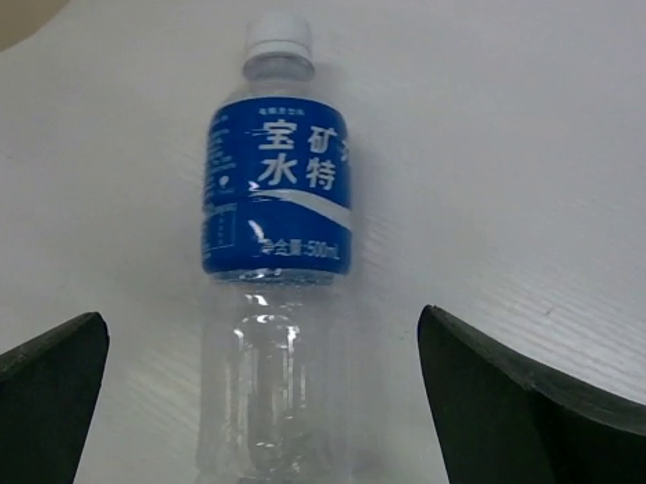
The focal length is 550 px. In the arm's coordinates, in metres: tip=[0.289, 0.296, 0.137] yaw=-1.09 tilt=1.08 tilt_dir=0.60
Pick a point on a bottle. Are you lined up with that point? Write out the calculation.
Bottle: pixel (272, 462)
Where the gripper would land if lowered vertically: (320, 337)
Offset right in the picture ≈ -0.025 m
Offset up in the picture ≈ -0.057 m
Picture right, in the arm's axes = (cos(yaw), sin(yaw)) = (cos(-1.09), sin(-1.09)) = (0.462, -0.887)
Picture up, in the arm's axes = (-sin(yaw), cos(yaw)) = (0.887, 0.462)
Move = offset right × picture right + offset up × picture up = -0.025 × (0.462, -0.887) + (-0.057) × (0.887, 0.462) = (-0.062, -0.004) m
Goal = tip + move = (0.289, 0.296) + (-0.062, -0.004) = (0.227, 0.292) m
Distance to move = √((-0.062)² + (-0.004)²) = 0.062 m
Lined up (within 0.02 m)? 0.062 ≥ 0.02, so no
